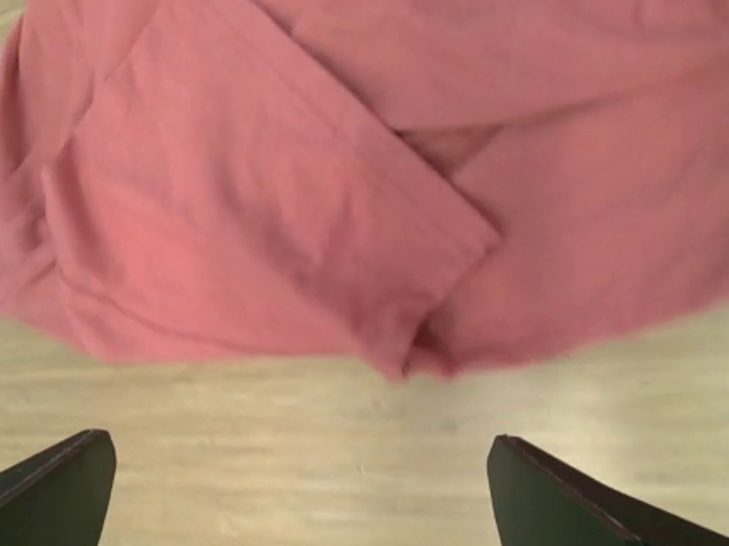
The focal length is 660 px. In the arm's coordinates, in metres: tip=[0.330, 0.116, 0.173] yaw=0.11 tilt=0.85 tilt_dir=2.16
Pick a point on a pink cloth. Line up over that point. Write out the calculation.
Pink cloth: at (445, 168)
Going straight down, the gripper lands at: (462, 363)
Gap right in the picture ≈ -0.011 m
Gap up in the picture ≈ 0.082 m
Picture right, in the arm's axes = (cos(yaw), sin(yaw)) = (cos(0.11), sin(0.11)) = (0.994, 0.110)
Picture up, in the arm's axes = (-sin(yaw), cos(yaw)) = (-0.110, 0.994)
Move = gap right * picture right + gap up * picture up = -0.011 * (0.994, 0.110) + 0.082 * (-0.110, 0.994) = (-0.020, 0.080) m
Goal = tip + move = (0.330, 0.116) + (-0.020, 0.080) = (0.310, 0.196) m
Length of the move = sqrt((-0.020)^2 + 0.080^2) = 0.082 m
Already lined up (within 0.02 m)? 0.082 >= 0.02, so no
